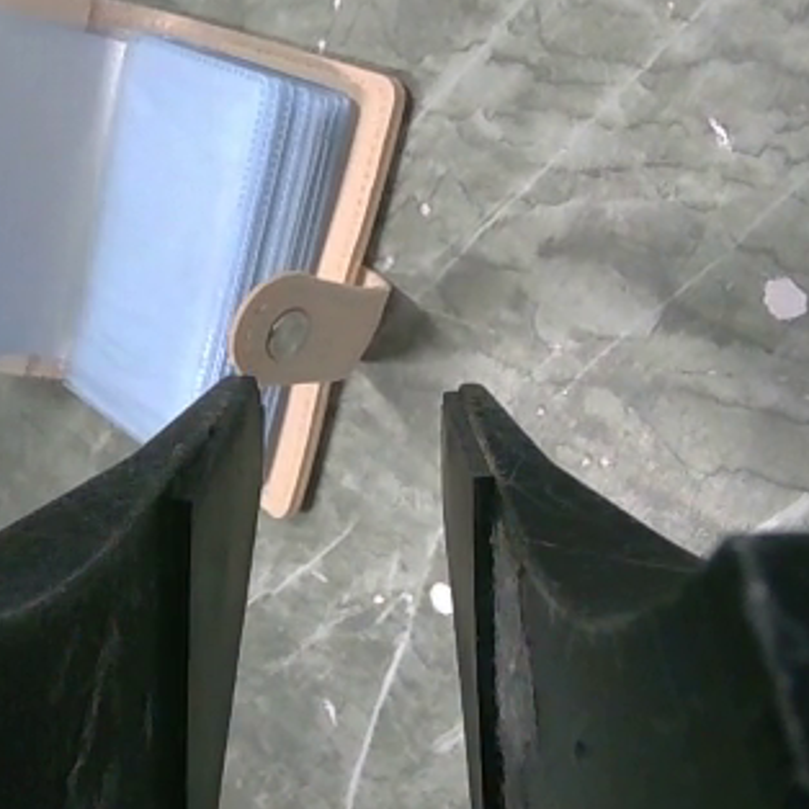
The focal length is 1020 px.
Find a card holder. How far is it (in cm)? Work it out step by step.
Position in the image: (6, 220)
Endpoints: (44, 375), (146, 8)
Apparent size = sqrt((146 - 44)^2 + (375 - 8)^2) = 381 px
Actual size ≈ 10.2 cm
Depth = focal length * actual size / apparent size = 1020 * 10.2 / 381 = 27.3 cm
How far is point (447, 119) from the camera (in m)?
0.209
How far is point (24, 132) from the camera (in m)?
0.251
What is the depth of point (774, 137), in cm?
16.8
